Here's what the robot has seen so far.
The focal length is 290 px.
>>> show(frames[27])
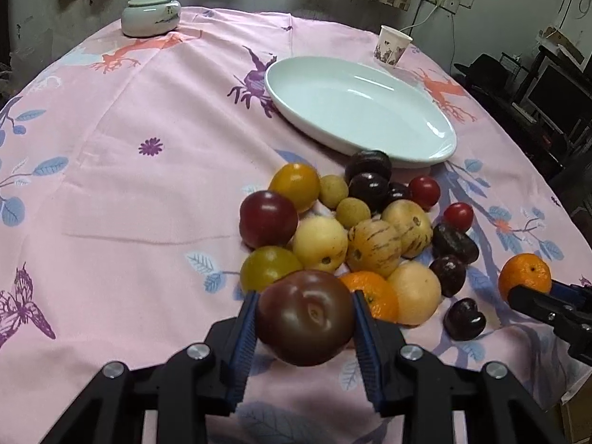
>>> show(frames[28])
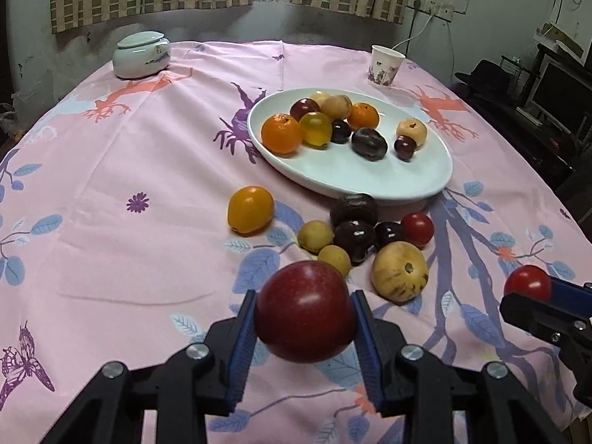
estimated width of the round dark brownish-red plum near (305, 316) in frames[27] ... 1.4 inches
